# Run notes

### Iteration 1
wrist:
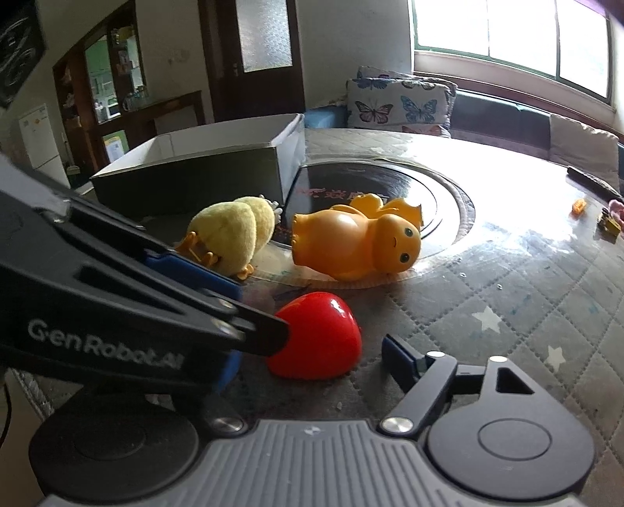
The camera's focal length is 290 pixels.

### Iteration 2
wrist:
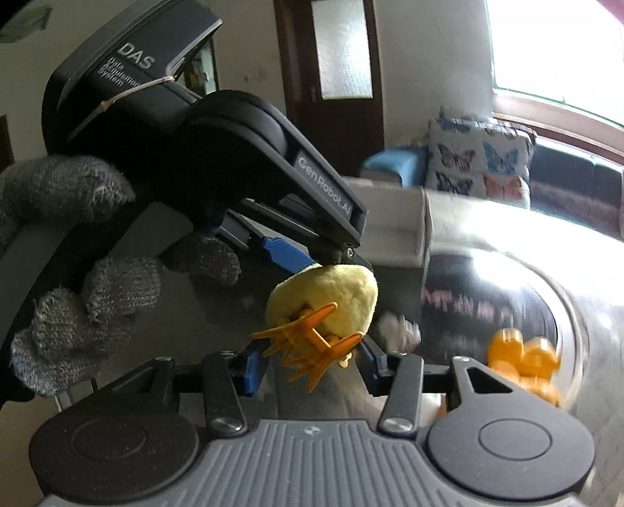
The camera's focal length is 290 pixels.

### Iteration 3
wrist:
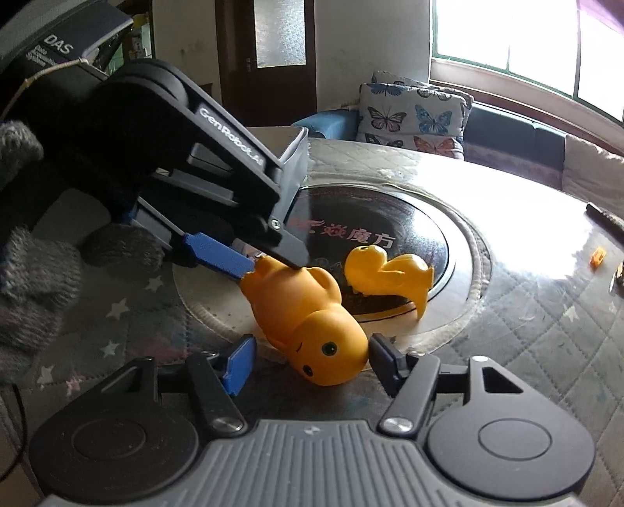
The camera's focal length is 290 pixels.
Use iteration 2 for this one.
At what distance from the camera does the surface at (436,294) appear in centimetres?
30.0 centimeters.

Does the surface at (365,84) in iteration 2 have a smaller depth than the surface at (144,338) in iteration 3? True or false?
False.

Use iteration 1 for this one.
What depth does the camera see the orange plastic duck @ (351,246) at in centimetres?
19.4 centimeters.

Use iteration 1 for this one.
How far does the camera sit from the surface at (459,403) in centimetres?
11.9 centimeters.

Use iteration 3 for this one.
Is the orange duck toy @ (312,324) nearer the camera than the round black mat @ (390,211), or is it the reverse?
The orange duck toy.

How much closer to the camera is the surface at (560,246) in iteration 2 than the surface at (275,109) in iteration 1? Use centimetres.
178.8 centimeters.

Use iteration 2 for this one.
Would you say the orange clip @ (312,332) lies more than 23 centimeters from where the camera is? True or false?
False.

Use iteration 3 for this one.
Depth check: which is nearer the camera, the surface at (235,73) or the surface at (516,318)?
The surface at (516,318).

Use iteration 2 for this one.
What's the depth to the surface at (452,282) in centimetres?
31.3 centimeters.

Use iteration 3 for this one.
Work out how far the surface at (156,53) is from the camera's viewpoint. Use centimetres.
191.1 centimeters.

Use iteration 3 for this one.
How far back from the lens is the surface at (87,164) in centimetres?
8.0 centimeters.

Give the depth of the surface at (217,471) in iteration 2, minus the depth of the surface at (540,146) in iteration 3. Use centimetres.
-119.3 centimeters.

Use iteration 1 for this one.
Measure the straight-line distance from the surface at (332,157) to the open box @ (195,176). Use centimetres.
23.8 centimeters.

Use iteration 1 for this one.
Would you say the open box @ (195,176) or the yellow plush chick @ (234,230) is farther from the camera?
The open box.

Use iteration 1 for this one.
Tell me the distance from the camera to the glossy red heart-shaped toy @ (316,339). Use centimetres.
14.7 centimeters.

